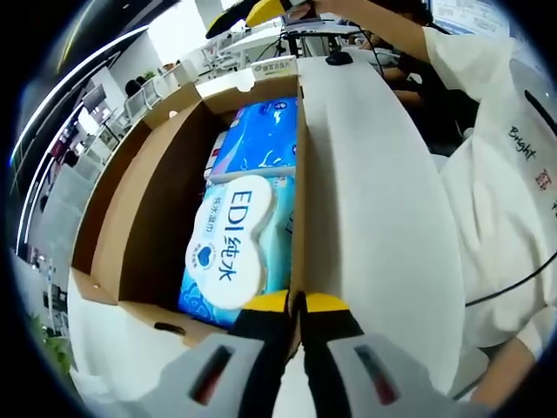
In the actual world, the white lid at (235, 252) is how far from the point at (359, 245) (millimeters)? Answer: Around 119 millimeters
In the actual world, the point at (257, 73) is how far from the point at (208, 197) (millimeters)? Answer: Around 404 millimeters
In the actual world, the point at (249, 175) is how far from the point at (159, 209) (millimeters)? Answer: Around 108 millimeters
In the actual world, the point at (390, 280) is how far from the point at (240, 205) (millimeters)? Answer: Around 155 millimeters
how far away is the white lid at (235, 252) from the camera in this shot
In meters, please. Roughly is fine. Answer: Around 0.12 meters
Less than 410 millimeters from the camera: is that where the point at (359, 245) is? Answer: Yes
